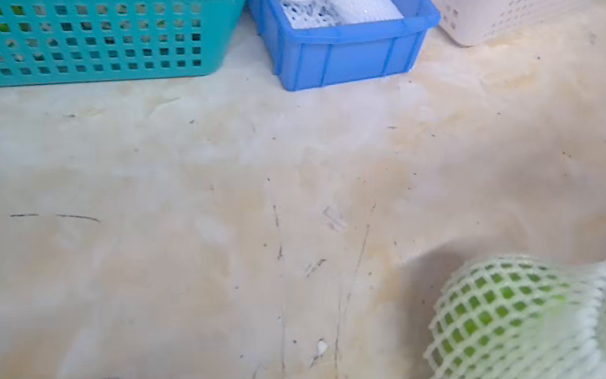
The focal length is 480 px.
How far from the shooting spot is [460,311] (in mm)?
248

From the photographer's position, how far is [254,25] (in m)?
0.42

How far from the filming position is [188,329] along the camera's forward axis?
0.28 m

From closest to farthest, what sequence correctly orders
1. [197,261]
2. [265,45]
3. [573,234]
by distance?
[197,261] → [573,234] → [265,45]

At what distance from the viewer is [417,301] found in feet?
0.98

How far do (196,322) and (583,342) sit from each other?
19.1 cm

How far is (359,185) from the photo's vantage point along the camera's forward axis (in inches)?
13.44

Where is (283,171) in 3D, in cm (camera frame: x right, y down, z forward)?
(-1.1, -1.3, 34.0)

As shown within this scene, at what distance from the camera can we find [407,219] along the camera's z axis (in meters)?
0.33

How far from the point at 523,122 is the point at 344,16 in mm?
176

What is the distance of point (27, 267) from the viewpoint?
286 mm

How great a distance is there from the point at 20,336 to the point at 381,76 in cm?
29.1

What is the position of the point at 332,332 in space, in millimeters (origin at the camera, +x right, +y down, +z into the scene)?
(19, 74, 283)

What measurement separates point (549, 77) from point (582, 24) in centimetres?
12.3

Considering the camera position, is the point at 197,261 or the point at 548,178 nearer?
the point at 197,261

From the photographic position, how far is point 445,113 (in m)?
0.39

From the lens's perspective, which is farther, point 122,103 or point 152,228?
point 122,103

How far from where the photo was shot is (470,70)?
42.7 cm

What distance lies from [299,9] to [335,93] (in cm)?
8.2

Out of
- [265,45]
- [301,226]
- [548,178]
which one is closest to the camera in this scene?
[301,226]

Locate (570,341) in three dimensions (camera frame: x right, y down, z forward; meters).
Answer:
(0.118, 0.062, 0.207)

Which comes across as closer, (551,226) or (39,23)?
(39,23)

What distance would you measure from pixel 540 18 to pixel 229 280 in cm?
40.1
